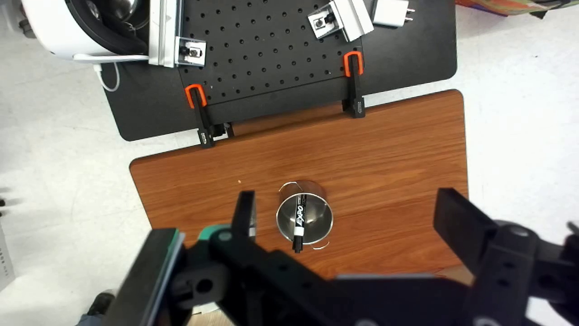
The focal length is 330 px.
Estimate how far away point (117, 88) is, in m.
0.573
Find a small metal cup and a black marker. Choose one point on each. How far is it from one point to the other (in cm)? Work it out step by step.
Small metal cup: pixel (318, 215), depth ≈ 62.1 cm
Black marker: pixel (300, 207), depth ≈ 57.6 cm
Difference in the image plane ≈ 4.1 cm
Depth difference = 62.1 − 57.6 = 4.5 cm
Straight-line distance = √(difference in the image plane² + depth difference²) = √(4.1² + 4.5²) = 6.1 cm
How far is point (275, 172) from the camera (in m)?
0.607
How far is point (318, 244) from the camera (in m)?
0.657
